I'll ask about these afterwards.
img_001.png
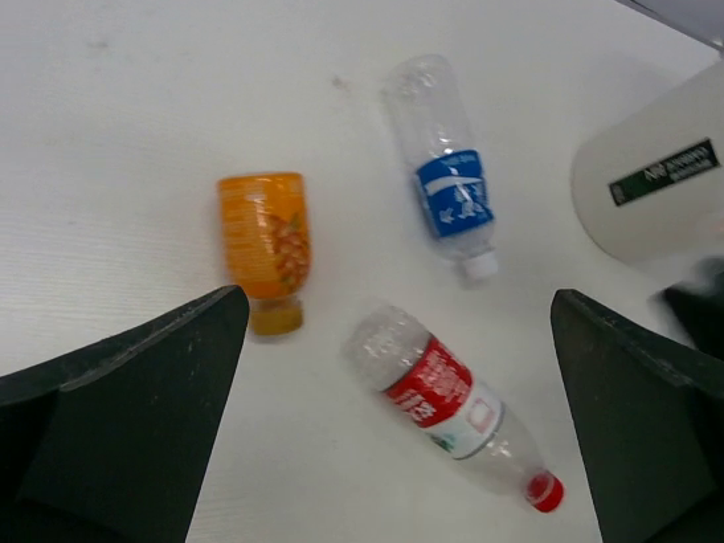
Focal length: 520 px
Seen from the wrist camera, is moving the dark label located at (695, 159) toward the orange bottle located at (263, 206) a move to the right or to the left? left
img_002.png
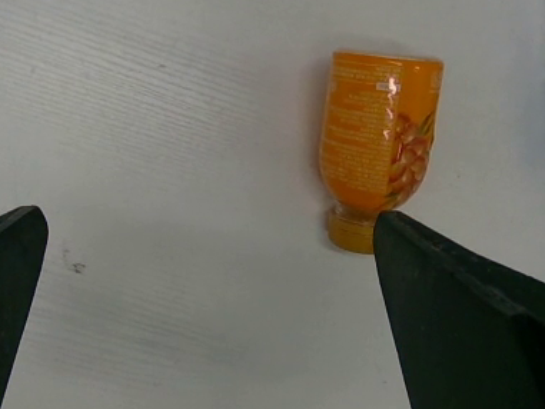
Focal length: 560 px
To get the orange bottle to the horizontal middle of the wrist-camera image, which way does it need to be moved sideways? left
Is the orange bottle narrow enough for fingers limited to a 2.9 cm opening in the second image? No
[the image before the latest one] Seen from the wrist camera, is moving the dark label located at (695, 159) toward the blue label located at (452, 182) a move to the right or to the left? left
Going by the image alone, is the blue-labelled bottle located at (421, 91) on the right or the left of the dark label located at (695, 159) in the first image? left
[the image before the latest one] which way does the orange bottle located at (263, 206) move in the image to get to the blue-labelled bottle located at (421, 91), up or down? up
